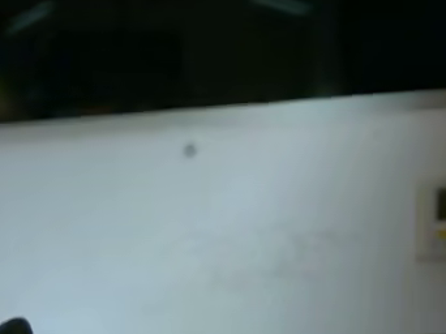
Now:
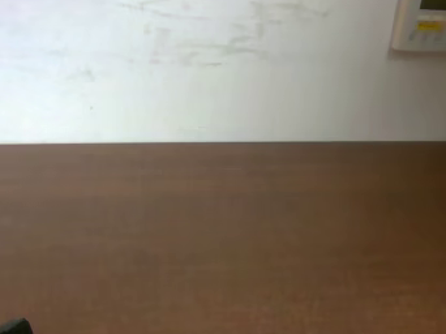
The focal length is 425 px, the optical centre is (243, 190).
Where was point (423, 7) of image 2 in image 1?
[438, 219]
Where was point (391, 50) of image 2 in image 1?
[419, 256]
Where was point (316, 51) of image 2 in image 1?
[350, 265]
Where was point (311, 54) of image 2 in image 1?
[346, 268]
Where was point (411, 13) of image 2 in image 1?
[429, 226]
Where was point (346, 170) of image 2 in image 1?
out of view
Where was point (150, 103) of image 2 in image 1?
[207, 325]
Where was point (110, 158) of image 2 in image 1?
out of view
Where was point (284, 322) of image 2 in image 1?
out of view
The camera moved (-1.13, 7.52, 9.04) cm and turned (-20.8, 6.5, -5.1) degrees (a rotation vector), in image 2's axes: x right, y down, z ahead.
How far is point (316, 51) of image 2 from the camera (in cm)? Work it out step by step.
In image 1: (350, 265)
Lens distortion: small
With the camera's turn undone = (350, 265) rotated by (20.8, -6.5, 5.1) degrees = (299, 116)
Parallax in y = 116 - 51 = 65 px
Pixels from centre = 116 - 190 = -74 px
Depth = (focal length * move down - pixels from centre * move ahead) / parallax = (425 * 7.52 - (-74) * 9.04) / 65 = (3196 - (-668.96)) / 65 = 3864.96 / 65 = 59.5 cm
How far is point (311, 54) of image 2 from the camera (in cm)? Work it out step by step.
In image 1: (346, 268)
Lens distortion: small
With the camera's turn undone = (346, 268) rotated by (20.8, -6.5, 5.1) degrees = (295, 119)
Parallax in y = 119 - 54 = 65 px
Pixels from centre = 119 - 190 = -71 px
Depth = (focal length * move down - pixels from centre * move ahead) / parallax = (425 * 7.52 - (-71) * 9.04) / 65 = (3196 - (-641.84)) / 65 = 3837.84 / 65 = 59.0 cm
